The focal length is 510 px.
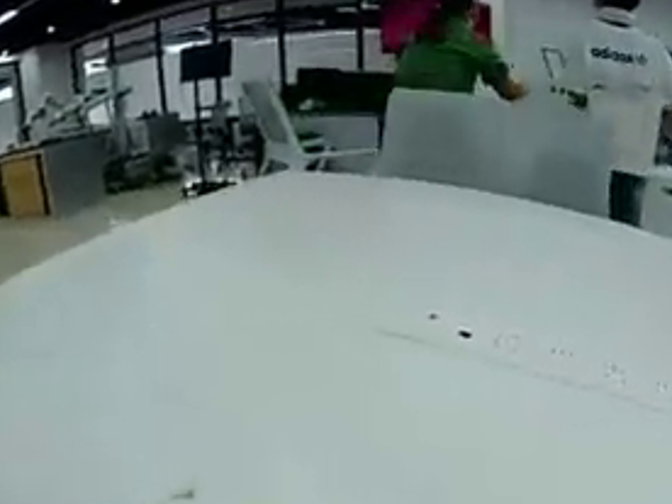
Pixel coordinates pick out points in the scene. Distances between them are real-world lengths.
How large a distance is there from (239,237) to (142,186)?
486.0 centimetres

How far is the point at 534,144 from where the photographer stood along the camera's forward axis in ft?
2.840

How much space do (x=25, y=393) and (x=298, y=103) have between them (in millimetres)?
4202

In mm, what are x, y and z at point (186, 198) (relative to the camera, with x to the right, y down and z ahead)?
(-1279, -516, 4368)

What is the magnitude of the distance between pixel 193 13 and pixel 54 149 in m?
2.392

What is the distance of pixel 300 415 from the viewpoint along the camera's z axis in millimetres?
269

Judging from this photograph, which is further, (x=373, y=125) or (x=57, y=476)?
(x=373, y=125)

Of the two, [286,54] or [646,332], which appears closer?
[646,332]

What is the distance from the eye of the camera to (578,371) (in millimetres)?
324

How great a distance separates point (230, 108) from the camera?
497.0 cm

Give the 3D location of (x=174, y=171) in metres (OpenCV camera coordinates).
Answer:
(-1.660, -0.924, 5.229)

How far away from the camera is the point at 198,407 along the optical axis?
276 mm

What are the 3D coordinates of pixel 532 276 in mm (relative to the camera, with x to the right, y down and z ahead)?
(200, 15, 501)

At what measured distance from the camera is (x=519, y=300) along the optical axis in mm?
436

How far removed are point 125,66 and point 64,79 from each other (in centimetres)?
86.0

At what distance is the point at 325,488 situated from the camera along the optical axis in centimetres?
21.5

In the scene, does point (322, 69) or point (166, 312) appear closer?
point (166, 312)

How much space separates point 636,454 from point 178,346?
1.015ft

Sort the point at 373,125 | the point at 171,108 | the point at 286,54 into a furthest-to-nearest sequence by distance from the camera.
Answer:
the point at 171,108 → the point at 286,54 → the point at 373,125

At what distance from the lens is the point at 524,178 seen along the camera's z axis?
2.869 ft

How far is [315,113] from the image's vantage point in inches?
163.07

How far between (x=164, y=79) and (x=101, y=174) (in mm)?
1629

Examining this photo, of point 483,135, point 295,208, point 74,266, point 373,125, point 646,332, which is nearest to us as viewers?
point 646,332
